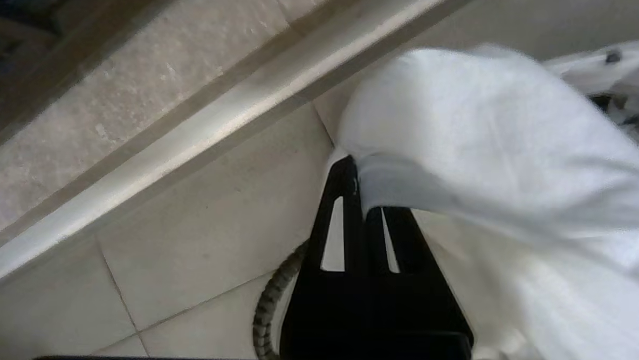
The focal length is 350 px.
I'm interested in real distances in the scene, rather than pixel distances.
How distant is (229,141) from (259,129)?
57mm

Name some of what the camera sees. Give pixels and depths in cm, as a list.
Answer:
- white garment (493, 145): 14.7 cm

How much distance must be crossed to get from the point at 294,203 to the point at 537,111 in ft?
1.69

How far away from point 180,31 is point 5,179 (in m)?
0.32

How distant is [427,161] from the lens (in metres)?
0.15

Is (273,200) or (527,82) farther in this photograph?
(273,200)

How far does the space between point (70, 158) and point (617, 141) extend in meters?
0.51

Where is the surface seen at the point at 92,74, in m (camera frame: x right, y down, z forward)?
(-0.257, -0.119, 0.401)

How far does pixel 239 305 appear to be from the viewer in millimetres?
700

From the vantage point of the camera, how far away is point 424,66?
0.524ft

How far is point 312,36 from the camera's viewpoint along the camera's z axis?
0.39 m

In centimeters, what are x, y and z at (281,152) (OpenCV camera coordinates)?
(-6.8, -4.9, 63.7)

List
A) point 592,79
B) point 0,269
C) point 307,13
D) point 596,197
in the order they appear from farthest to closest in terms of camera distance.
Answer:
point 0,269 → point 307,13 → point 592,79 → point 596,197

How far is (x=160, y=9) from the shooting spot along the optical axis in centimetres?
35.8

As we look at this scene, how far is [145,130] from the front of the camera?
0.39 meters

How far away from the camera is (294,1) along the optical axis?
323 millimetres

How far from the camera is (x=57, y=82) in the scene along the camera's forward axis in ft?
1.25
